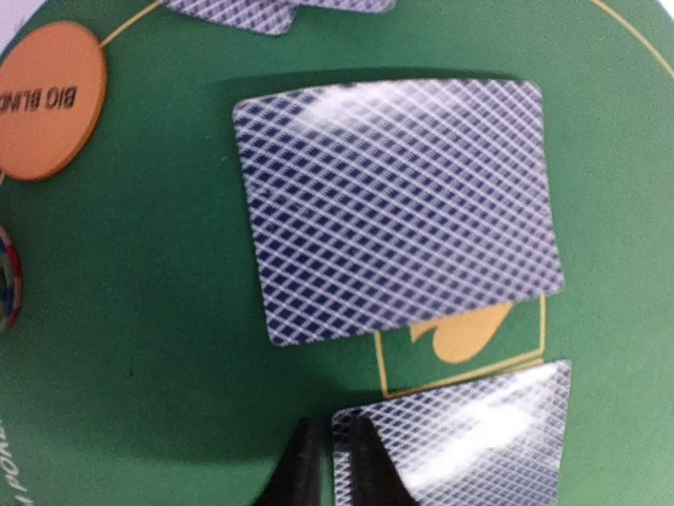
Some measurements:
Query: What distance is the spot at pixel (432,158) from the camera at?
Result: 8.8 cm
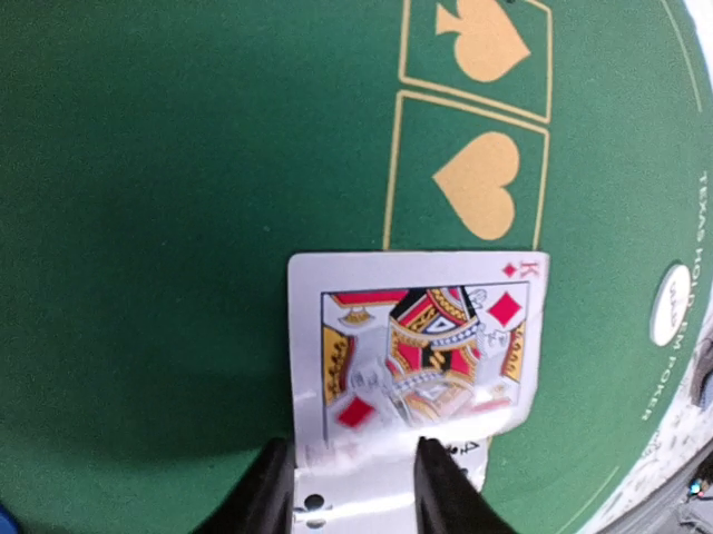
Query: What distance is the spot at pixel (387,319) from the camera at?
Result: 10.0 cm
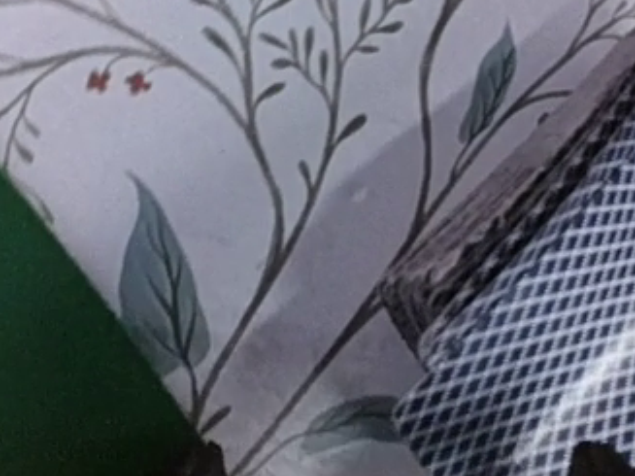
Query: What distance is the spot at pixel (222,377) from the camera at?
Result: 10.8 cm
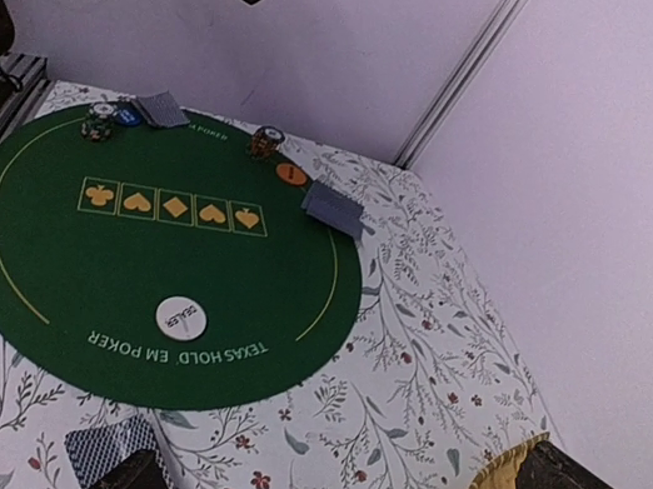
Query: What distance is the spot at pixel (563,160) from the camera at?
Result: 56.7 cm
